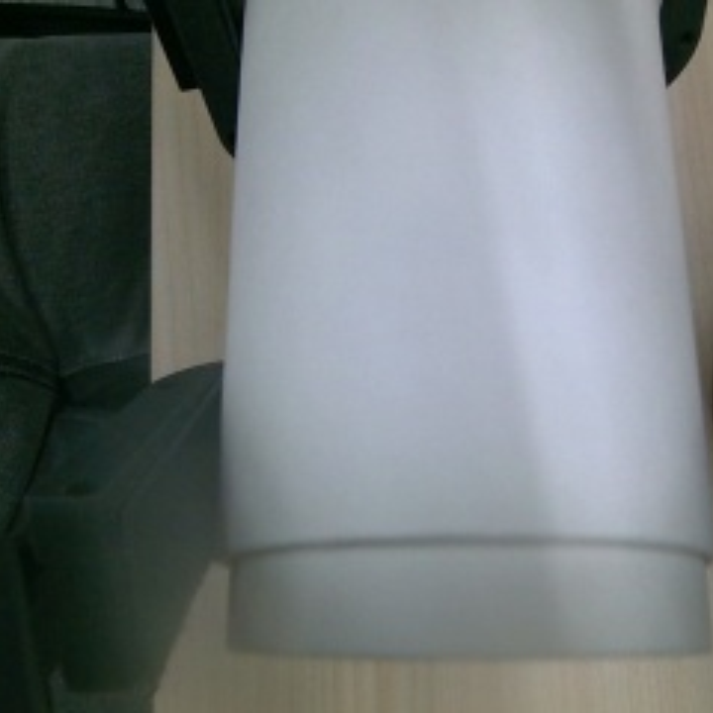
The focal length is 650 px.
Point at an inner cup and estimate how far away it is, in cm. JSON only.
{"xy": [470, 613], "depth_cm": 7.8}
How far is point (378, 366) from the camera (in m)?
0.082
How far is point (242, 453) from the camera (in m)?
0.076
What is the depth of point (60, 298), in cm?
30.0
